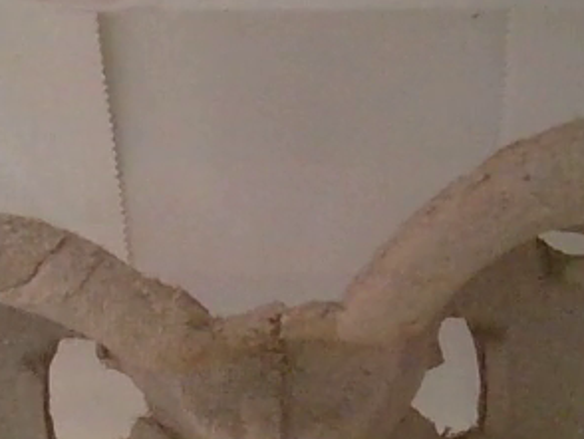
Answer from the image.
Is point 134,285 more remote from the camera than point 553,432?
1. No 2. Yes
1
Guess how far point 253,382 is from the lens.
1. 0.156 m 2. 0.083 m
2
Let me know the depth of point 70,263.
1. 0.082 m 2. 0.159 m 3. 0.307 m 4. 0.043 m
1
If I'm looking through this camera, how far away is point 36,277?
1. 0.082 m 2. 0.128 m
1
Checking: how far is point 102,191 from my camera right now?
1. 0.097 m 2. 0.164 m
2
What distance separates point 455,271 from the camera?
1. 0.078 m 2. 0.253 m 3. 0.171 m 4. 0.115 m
1
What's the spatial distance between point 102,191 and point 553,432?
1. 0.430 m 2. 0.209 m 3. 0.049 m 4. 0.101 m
4
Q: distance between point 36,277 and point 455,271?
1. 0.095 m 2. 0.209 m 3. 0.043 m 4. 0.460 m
3
